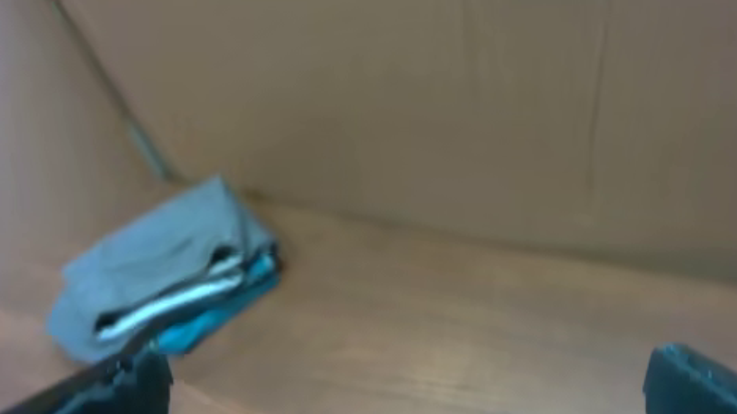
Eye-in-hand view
In this image, the depth of pixel column 663, row 158 is roughly 56.6 centimetres.
Of pixel column 147, row 10 and pixel column 499, row 110, the one sitting further away is pixel column 147, row 10.
Checking pixel column 328, row 133 against pixel column 704, row 282, the farther from the camera turns out to be pixel column 328, row 133.
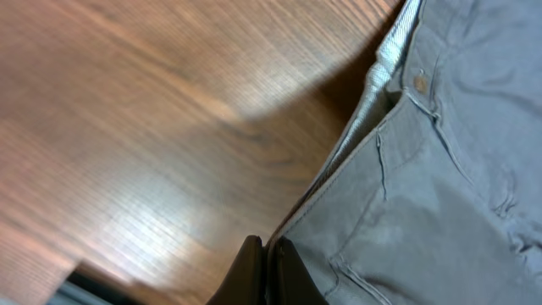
In this image, the depth of pixel column 179, row 119 is roughly 24.2 centimetres.
Of pixel column 479, row 273 and pixel column 394, row 89, the one sitting further away is pixel column 479, row 273.
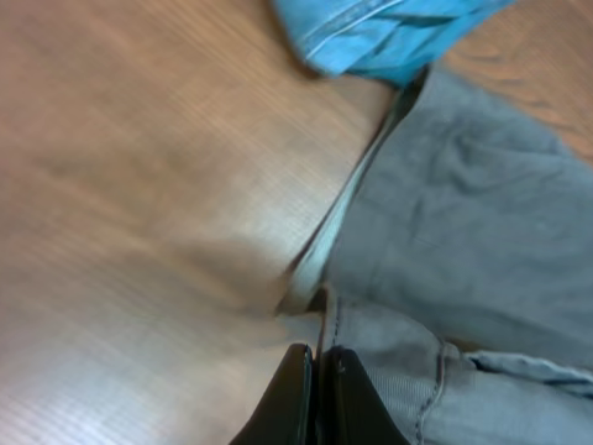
In this image, the depth of pixel column 539, row 189 is roughly 33.2 centimetres.
